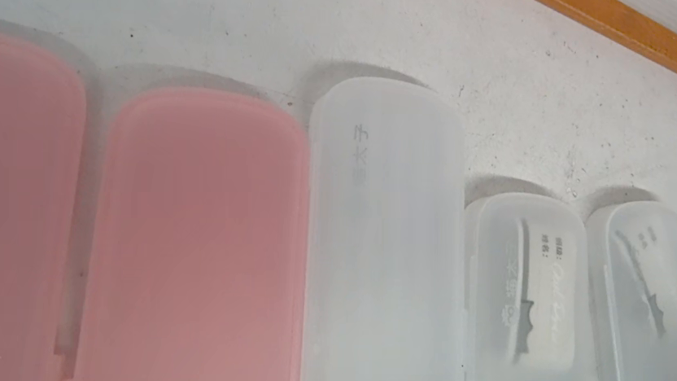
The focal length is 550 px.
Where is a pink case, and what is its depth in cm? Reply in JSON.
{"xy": [194, 301], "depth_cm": 19.9}
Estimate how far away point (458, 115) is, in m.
0.284
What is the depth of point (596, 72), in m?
0.343
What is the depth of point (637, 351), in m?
0.324
